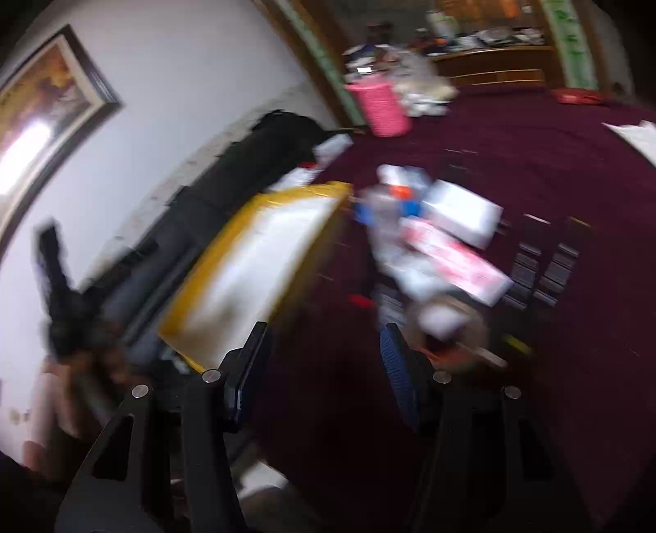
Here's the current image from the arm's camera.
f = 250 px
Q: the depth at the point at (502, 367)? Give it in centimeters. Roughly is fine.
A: 14 cm.
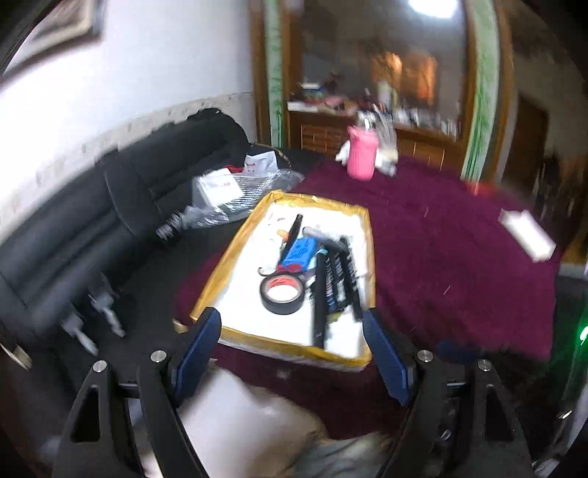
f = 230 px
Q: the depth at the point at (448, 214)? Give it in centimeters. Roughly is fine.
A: 46 cm.
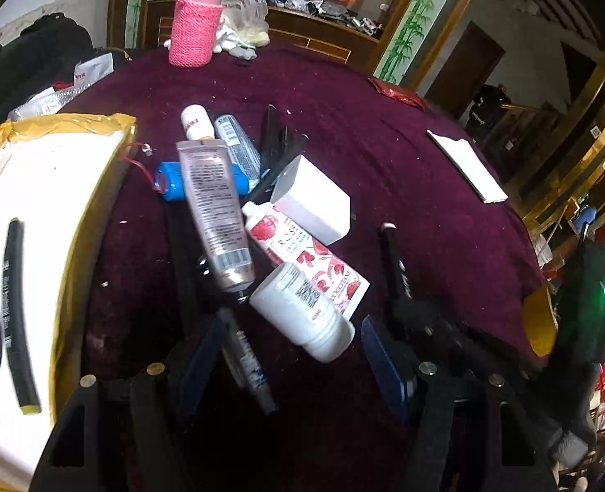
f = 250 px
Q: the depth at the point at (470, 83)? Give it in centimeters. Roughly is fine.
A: 297 cm.
